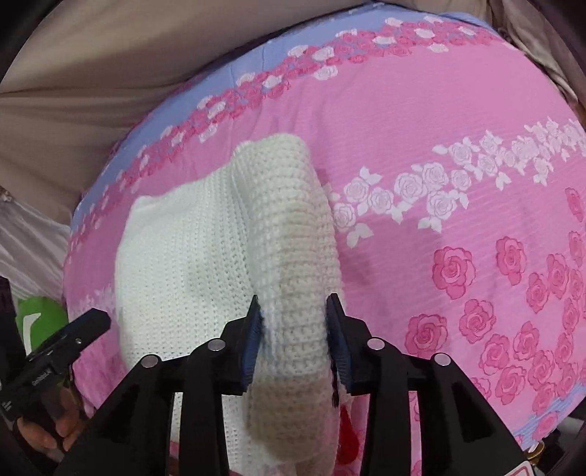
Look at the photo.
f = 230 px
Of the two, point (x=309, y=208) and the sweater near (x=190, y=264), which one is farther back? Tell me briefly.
The sweater near (x=190, y=264) is farther.
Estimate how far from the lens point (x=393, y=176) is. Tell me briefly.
Point (x=393, y=176) sits about 17.3 centimeters away.
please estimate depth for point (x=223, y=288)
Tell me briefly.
Roughly 14.0 centimeters from the viewpoint.
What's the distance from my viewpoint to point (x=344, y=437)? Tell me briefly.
The camera is 12.9 centimeters from point (x=344, y=437).
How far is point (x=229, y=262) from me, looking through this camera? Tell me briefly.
14.2 centimeters.
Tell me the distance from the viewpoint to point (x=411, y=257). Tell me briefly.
Its depth is about 15.3 centimeters.
